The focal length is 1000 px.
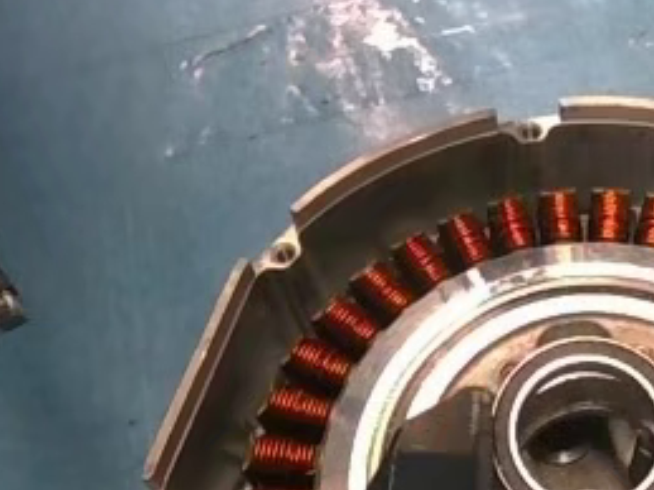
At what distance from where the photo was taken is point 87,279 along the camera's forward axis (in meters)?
0.168

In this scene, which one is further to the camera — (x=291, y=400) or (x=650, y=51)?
(x=650, y=51)

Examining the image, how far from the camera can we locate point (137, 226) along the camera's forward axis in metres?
0.170

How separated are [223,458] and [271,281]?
2.1 centimetres

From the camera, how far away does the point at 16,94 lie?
0.627ft

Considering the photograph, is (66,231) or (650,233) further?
(66,231)

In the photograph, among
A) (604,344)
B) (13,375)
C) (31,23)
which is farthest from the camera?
(31,23)

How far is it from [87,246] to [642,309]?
9.9 cm

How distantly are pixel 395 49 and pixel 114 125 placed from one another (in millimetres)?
51

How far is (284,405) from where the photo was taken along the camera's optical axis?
0.368 ft

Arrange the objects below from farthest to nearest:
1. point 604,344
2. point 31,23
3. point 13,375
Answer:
point 31,23, point 13,375, point 604,344

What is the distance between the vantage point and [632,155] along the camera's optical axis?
0.117 m

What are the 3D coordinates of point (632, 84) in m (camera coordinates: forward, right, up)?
(0.160, 0.051, 0.027)

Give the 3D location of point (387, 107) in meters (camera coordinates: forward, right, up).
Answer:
(0.169, 0.011, 0.023)

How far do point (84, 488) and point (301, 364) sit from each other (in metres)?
0.051

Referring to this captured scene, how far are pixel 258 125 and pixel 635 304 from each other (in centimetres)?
8.4

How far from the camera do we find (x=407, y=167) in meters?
0.118

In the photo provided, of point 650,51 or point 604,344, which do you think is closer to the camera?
point 604,344

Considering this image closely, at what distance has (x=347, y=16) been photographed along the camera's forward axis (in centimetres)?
18.2

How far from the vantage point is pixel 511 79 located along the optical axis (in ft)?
0.547

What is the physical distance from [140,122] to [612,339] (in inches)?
4.06

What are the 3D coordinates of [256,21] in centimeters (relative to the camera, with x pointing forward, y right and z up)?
(18.5, -1.2, 4.0)

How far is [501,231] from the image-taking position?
11.8 cm
